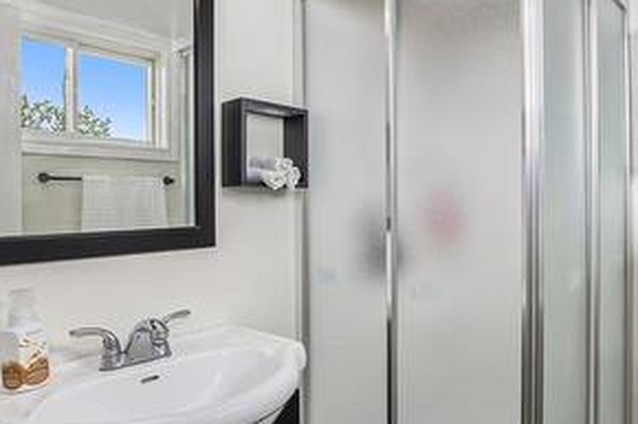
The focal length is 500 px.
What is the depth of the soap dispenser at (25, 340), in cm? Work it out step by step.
Edges: (24, 289), (24, 389)
Physical size ≈ 20.1 cm
Apparent size = 389 - 289 = 100 px
Depth = focal length * physical size / apparent size = 500 * 20.1 / 100 = 100.5 cm
